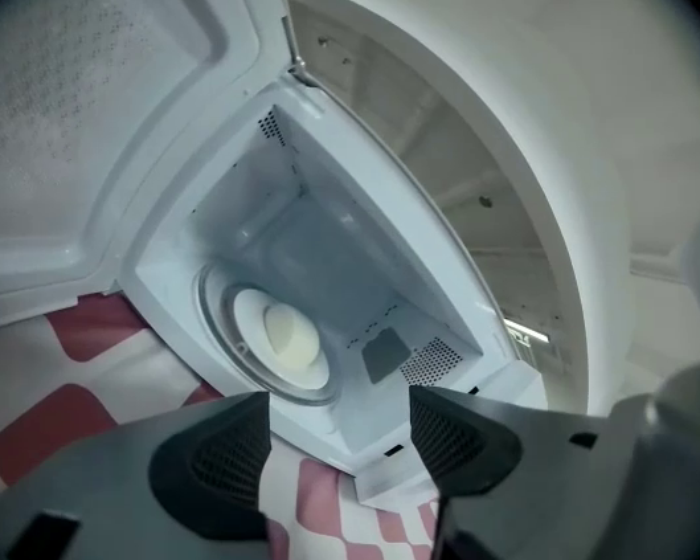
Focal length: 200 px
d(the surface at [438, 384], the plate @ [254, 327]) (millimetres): 204
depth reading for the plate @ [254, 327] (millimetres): 205
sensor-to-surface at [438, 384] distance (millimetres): 179
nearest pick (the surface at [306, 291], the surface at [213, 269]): surface at [213, 269]
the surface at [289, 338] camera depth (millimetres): 205
